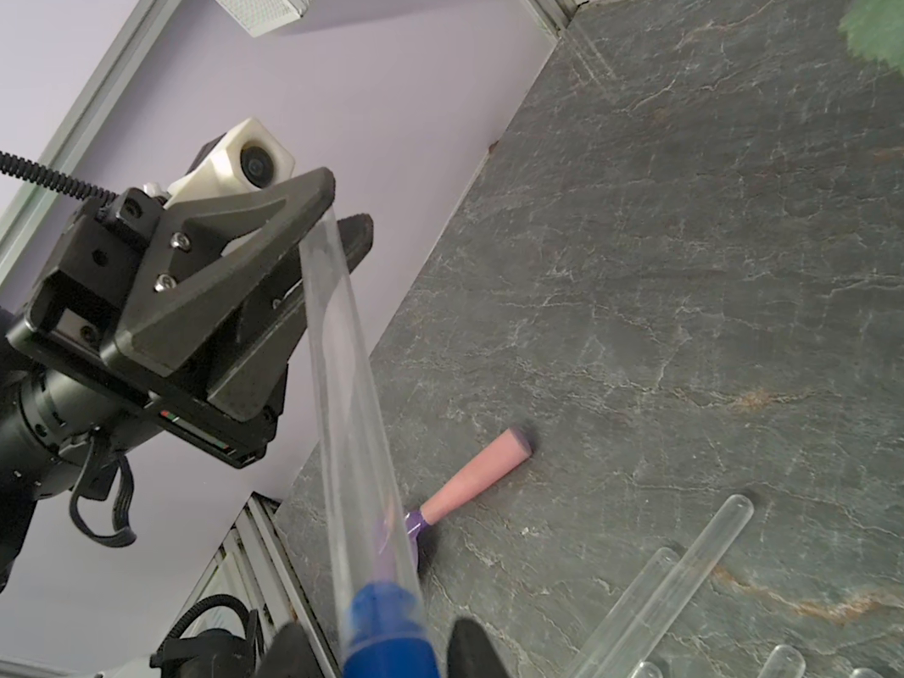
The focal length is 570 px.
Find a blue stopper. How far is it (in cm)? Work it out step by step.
Pixel: (389, 672)
Edges: (343, 670), (436, 658)
Size in pixels = √((436 - 343)² + (670 - 658)²) = 94 px
Real size ≈ 1.4 cm
Depth = focal length × real size / size in pixels = 570 × 1.4 / 94 = 8.5 cm
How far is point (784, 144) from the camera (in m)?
0.410
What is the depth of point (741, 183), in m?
0.420
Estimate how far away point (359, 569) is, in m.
0.092
